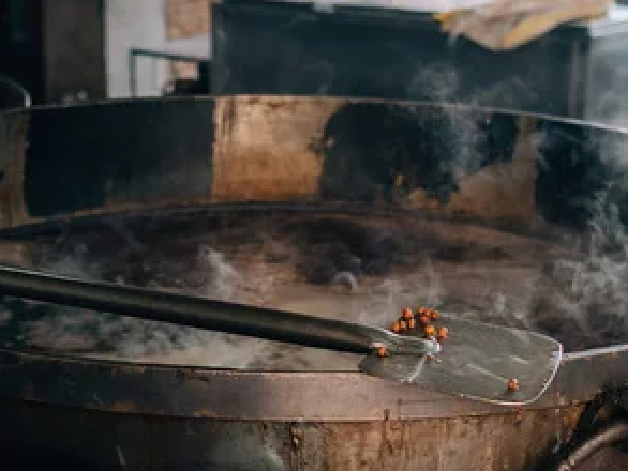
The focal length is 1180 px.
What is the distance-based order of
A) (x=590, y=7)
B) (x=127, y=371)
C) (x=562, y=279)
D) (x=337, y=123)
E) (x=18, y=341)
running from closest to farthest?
(x=127, y=371)
(x=18, y=341)
(x=562, y=279)
(x=337, y=123)
(x=590, y=7)

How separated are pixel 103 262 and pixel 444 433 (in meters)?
1.62

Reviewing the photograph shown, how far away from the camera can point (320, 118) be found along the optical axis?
347cm

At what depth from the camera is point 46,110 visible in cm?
320

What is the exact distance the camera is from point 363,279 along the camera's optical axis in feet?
9.55

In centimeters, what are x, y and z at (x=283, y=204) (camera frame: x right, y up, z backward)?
(-9, 9, -350)

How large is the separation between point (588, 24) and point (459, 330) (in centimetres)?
462

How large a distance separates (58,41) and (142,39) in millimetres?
674

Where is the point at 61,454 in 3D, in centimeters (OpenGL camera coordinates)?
(-33, -29, -151)

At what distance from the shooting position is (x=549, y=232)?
329cm

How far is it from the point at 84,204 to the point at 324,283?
83 centimetres

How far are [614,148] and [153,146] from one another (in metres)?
1.24

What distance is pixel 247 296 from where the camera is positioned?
110 inches

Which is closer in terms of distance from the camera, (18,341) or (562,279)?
(18,341)

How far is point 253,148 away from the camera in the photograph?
11.4 feet

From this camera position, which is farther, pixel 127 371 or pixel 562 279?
pixel 562 279

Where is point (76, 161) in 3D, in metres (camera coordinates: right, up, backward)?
(-0.66, 0.21, -3.26)

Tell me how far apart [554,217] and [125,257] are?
1.17 meters

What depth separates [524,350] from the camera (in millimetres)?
1491

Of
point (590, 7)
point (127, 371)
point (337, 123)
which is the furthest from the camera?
point (590, 7)

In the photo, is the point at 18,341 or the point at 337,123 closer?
the point at 18,341

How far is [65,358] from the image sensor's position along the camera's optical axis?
1468 millimetres

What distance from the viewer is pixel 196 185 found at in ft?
11.3
